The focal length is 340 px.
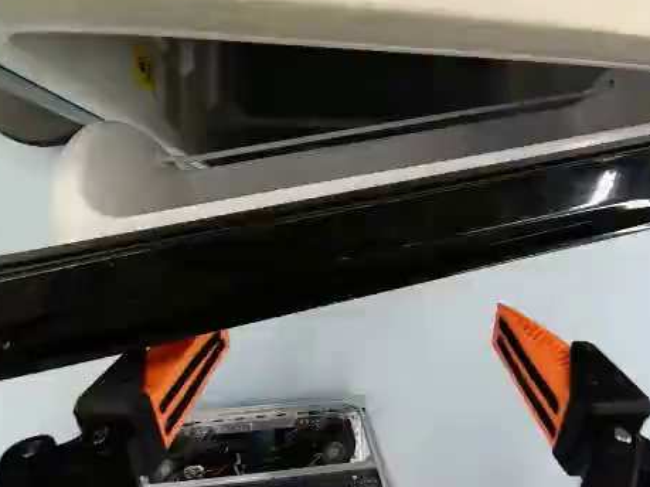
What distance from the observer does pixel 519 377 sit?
5.67 inches

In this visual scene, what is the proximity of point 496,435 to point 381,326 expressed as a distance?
491 millimetres

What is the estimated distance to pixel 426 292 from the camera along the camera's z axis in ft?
3.05

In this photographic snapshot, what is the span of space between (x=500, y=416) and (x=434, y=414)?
21.0cm

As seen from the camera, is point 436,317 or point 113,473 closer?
point 113,473

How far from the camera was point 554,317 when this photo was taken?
95.5 centimetres

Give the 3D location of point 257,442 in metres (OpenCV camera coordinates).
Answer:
(-0.164, 0.489, 0.847)

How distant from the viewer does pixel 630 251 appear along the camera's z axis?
0.96 m

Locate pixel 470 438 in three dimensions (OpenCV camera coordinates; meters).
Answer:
(0.427, 0.572, 0.953)

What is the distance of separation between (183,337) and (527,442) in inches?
47.22

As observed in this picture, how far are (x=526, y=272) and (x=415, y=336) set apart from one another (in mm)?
380

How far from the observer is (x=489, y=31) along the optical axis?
117mm

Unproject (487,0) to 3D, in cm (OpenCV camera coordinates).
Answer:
(5.6, -8.4, 11.0)

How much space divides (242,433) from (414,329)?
0.51 metres

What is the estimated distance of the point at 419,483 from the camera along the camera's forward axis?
0.95 metres

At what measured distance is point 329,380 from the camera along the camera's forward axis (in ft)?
3.01

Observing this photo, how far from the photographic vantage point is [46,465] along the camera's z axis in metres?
0.11

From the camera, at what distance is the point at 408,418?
0.94 meters

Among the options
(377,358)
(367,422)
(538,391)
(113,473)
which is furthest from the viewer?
(377,358)

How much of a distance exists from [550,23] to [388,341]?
2.922 ft

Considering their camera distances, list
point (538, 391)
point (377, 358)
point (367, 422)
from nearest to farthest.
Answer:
point (538, 391) < point (367, 422) < point (377, 358)

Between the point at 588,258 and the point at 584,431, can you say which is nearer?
the point at 584,431

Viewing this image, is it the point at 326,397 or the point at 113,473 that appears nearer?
the point at 113,473
